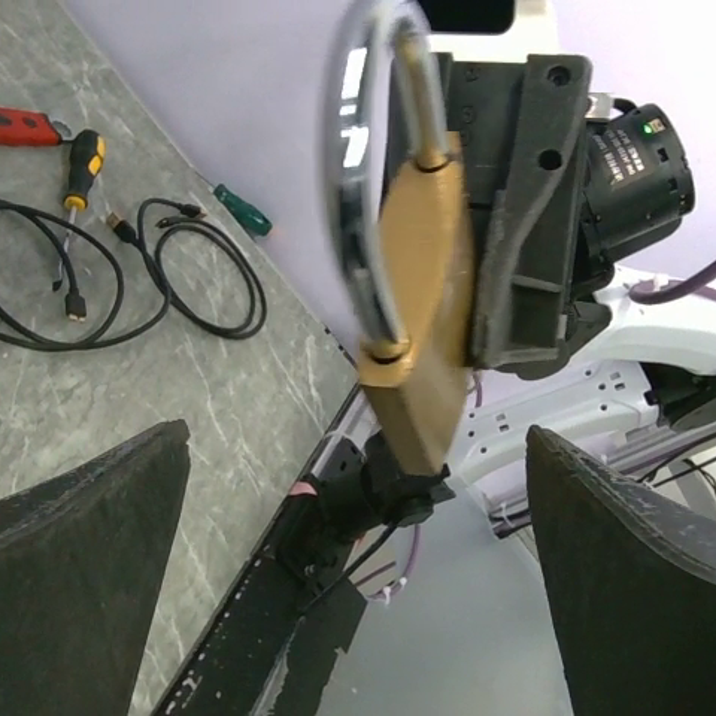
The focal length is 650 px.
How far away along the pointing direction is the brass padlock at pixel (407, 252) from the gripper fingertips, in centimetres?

2.1 centimetres forward.

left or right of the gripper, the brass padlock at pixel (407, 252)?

That's right.

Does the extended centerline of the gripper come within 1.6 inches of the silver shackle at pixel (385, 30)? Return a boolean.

false

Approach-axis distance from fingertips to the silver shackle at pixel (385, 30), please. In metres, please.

About 0.019 metres along the axis.

